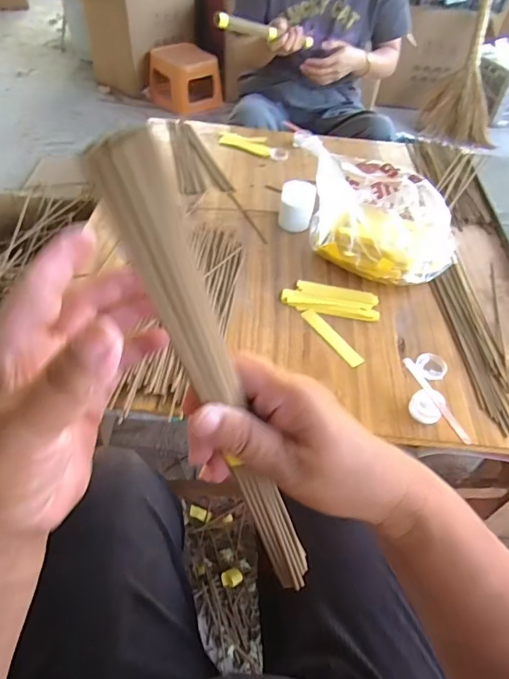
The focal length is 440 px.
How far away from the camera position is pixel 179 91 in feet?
6.381

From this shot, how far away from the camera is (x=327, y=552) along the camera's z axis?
421 mm

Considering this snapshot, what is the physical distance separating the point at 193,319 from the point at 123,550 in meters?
0.305

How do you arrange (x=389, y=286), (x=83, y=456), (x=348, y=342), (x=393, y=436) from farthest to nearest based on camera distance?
(x=389, y=286) > (x=348, y=342) > (x=393, y=436) > (x=83, y=456)

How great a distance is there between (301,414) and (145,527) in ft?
0.938

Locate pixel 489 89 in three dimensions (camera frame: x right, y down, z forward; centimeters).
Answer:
(107.5, -114.4, 202.2)

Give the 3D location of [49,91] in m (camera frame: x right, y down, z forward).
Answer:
(-0.938, -1.135, 2.025)

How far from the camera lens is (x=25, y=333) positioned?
0.607 ft

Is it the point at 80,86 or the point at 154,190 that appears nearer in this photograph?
the point at 154,190

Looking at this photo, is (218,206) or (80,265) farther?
(218,206)

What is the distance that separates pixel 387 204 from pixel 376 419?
1.485 feet

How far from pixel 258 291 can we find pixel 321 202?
19.5 cm

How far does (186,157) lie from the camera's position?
0.880 meters

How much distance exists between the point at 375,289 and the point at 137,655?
0.536m

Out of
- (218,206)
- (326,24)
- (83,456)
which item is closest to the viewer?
(83,456)

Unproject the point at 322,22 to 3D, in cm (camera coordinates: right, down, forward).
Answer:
(17.5, -81.6, 113.6)

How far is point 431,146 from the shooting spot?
981mm

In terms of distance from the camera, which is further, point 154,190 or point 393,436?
point 393,436

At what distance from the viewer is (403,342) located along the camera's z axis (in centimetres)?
60.4

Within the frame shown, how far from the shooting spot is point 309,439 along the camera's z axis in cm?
21.0

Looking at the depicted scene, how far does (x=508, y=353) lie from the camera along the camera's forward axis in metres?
0.595

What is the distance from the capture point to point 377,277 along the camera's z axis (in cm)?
65.6

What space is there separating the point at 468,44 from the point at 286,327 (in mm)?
2060
